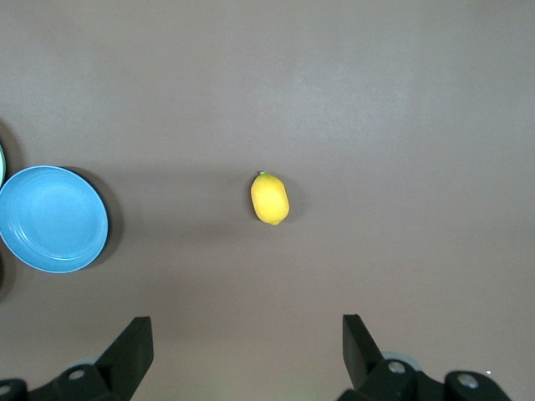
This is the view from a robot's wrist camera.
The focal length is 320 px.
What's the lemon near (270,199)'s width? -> 62 mm
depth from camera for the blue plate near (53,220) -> 587 mm
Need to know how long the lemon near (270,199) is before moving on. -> 96 mm
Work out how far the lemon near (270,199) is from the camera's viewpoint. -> 531 mm
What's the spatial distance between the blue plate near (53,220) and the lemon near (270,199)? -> 403 mm
